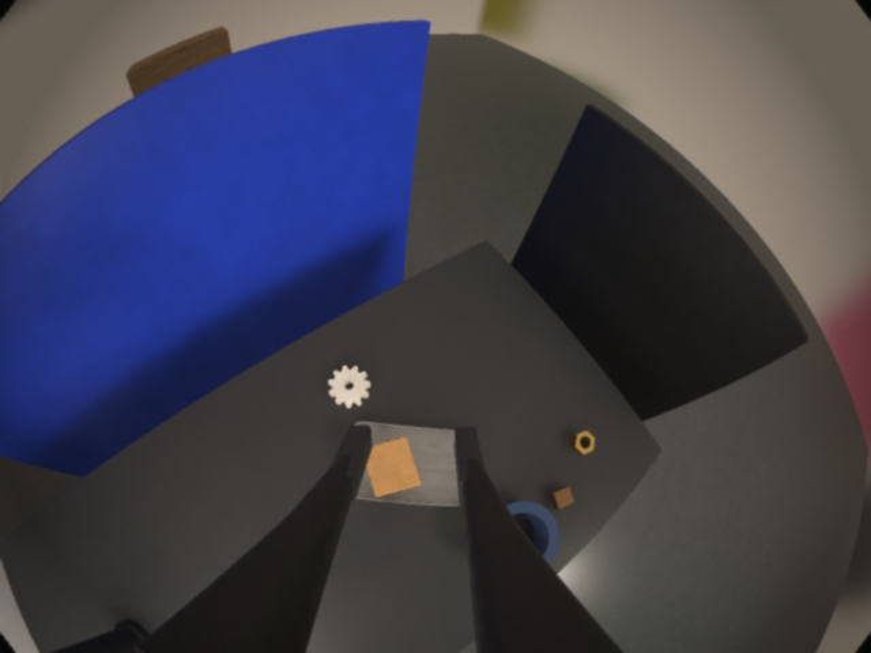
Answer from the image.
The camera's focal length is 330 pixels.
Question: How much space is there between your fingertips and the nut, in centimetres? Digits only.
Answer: 38.6

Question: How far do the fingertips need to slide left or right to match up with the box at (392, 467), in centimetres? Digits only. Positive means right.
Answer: -4.1

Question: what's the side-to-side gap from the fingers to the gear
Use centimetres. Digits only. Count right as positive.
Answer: -11.7

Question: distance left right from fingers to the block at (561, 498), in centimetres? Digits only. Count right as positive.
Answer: 18.5

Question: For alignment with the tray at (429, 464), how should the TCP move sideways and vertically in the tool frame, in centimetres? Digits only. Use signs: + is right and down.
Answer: [0.2, 18.5]

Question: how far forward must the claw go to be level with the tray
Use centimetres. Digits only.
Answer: 24.1

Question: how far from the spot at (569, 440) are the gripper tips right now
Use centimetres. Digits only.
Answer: 39.7

